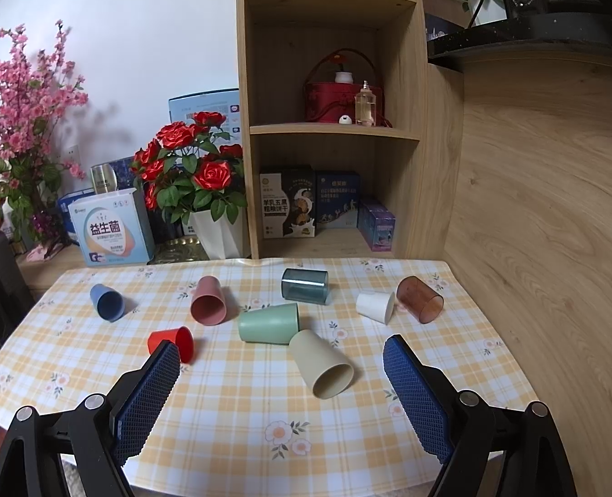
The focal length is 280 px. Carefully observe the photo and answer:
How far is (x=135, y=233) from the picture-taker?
28.74 inches

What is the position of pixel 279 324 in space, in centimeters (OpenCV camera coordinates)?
(-4.3, 12.4, 44.6)

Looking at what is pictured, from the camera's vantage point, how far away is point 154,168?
52.5 centimetres

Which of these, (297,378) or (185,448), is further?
(297,378)

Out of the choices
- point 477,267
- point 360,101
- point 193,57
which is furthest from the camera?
point 193,57

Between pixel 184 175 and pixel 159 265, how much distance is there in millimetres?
290

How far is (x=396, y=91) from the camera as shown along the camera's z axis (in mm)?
674

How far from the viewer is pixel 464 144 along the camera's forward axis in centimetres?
58.9

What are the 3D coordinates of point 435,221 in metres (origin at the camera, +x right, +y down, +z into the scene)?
(0.350, -0.076, 0.702)

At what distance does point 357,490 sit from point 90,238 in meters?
0.952

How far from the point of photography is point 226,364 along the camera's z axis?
426 mm

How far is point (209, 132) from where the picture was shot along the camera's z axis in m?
0.594

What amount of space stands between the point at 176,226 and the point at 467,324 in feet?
3.021

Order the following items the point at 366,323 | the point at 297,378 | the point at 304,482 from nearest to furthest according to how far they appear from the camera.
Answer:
the point at 304,482
the point at 297,378
the point at 366,323

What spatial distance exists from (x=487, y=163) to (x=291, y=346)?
56.3 centimetres

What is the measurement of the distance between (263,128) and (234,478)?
0.625 meters

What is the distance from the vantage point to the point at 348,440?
311 mm

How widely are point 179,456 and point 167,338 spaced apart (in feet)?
0.634

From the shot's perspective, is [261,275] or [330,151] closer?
[261,275]

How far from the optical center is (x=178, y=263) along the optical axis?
2.351ft

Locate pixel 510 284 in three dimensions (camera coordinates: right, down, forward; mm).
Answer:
(424, 63, 462)

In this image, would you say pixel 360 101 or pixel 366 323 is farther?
pixel 360 101

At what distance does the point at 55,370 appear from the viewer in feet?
1.124
